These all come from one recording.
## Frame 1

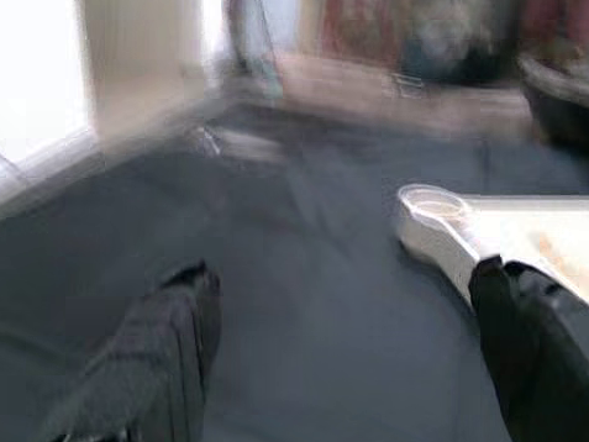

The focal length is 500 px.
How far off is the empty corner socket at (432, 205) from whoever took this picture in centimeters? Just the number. 44.7
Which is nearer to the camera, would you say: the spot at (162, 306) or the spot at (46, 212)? spot at (162, 306)
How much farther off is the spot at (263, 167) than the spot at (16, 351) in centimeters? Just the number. 28.0
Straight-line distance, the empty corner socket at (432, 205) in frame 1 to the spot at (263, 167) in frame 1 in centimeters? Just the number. 20.4
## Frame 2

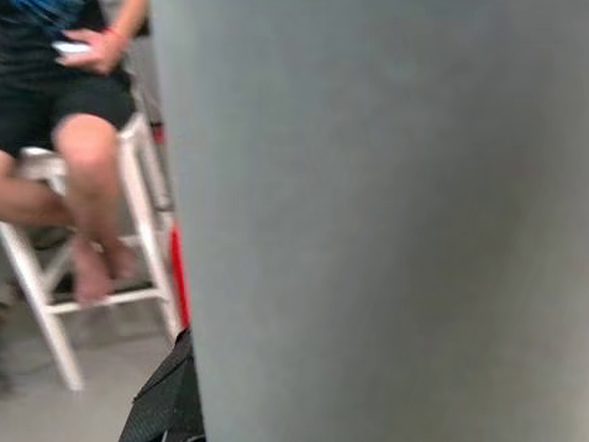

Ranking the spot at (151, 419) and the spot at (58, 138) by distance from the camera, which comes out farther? spot at (58, 138)
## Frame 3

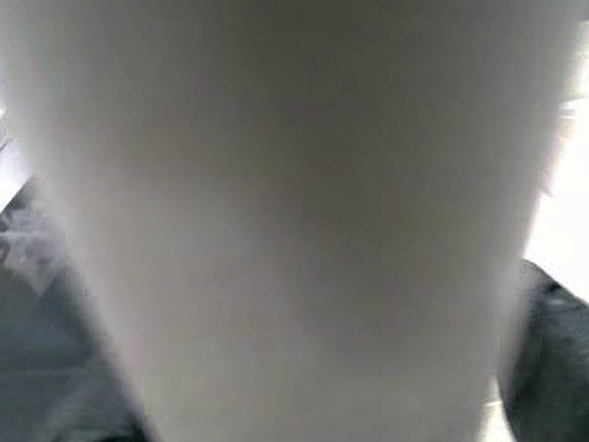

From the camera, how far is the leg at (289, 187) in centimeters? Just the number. 4.9
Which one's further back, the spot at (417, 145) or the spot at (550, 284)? spot at (550, 284)
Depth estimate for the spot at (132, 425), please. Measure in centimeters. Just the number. 6.1
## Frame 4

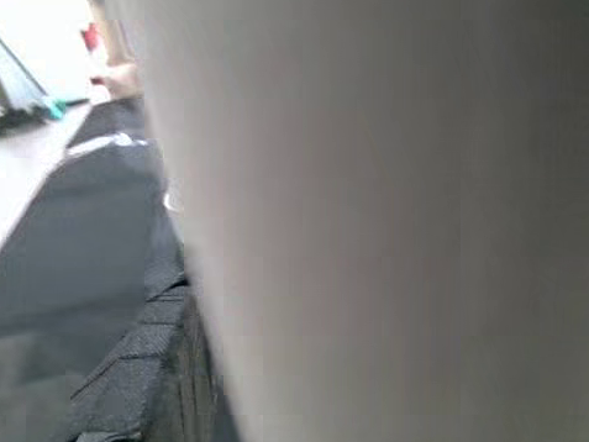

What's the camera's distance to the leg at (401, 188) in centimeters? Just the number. 4.7
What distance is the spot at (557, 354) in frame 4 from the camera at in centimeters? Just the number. 5.0
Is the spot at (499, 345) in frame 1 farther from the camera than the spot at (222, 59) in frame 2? yep
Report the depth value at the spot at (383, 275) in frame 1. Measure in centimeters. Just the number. 39.5
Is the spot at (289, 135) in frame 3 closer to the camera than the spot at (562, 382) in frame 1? yep
